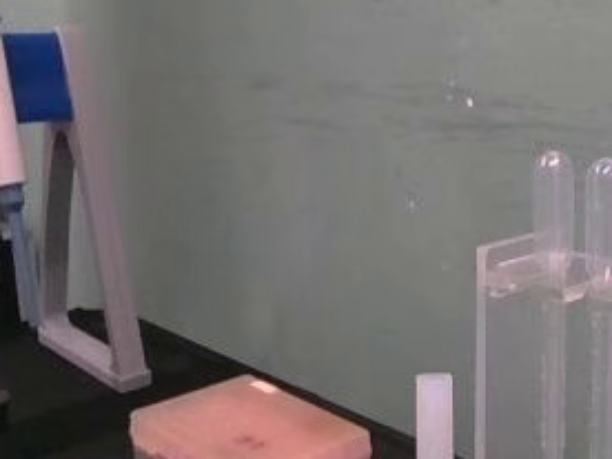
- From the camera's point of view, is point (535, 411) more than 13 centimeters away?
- yep
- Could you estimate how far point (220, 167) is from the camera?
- about 120.5 centimeters
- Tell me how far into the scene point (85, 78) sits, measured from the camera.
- about 67.5 centimeters
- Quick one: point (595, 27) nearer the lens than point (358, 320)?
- yep
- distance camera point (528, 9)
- about 76.4 centimeters
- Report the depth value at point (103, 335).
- about 81.3 centimeters
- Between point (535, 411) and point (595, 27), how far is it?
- about 48.6 centimeters
